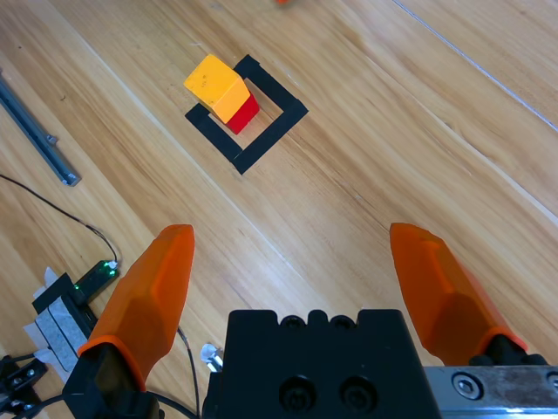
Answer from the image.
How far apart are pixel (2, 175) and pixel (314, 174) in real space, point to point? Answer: My estimate is 39.3 cm.
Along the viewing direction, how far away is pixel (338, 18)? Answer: 38.5 cm from the camera.
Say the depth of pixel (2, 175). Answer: I'd estimate 42.7 cm.
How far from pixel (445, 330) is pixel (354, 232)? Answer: approx 24.9 cm
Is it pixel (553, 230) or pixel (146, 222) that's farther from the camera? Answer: Probably pixel (146, 222).
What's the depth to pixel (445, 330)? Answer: Approximately 10.7 cm.
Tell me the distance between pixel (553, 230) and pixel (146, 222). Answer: 42.0 cm
